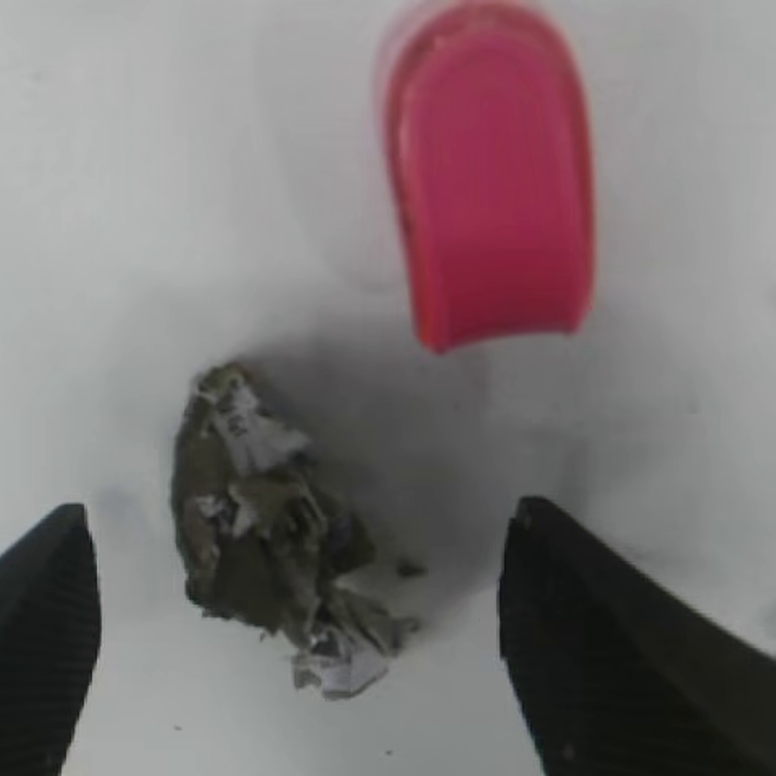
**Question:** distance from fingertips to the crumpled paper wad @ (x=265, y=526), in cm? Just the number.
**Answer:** 1.3

